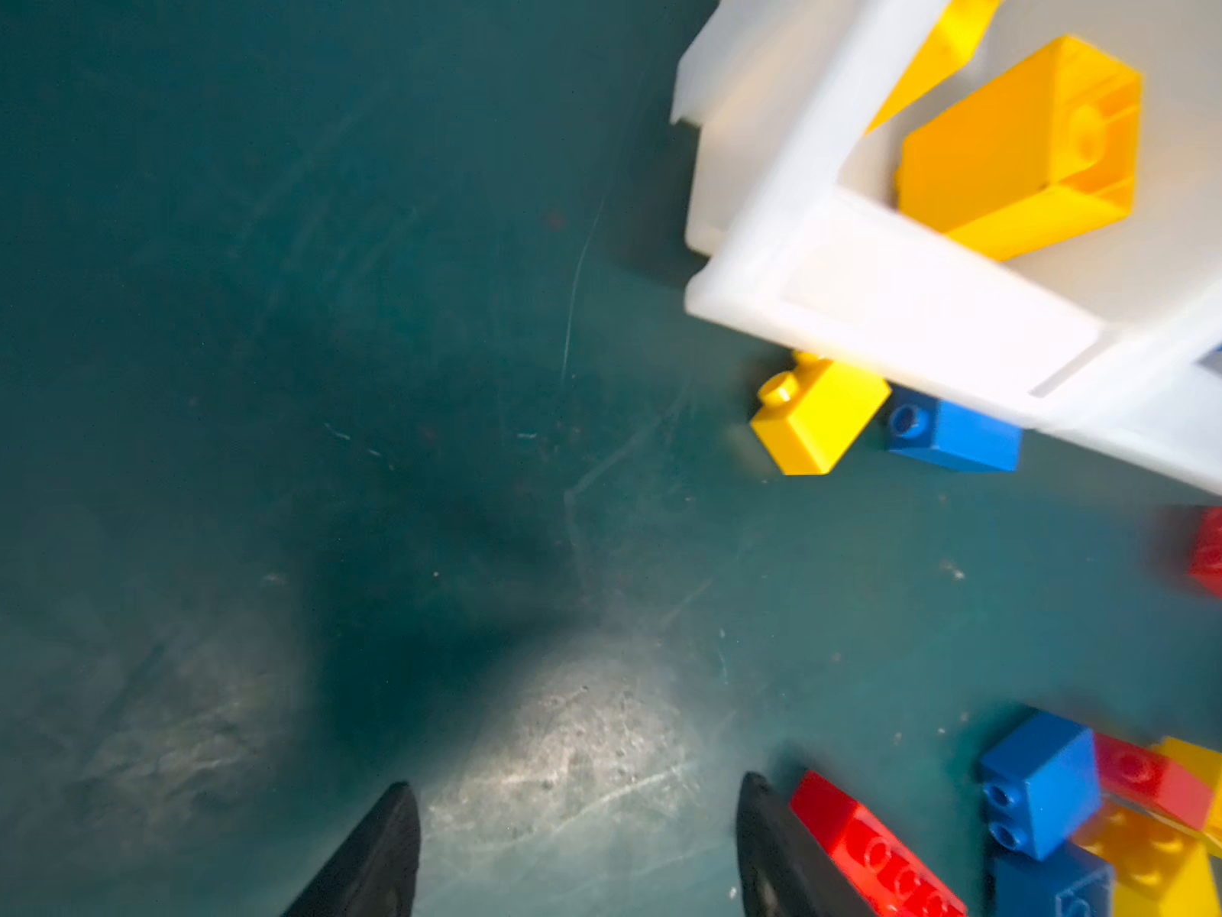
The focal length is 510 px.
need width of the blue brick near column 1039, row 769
approx. 47 millimetres
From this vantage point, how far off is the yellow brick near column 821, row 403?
approx. 131 millimetres
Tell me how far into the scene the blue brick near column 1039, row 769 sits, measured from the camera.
approx. 175 millimetres
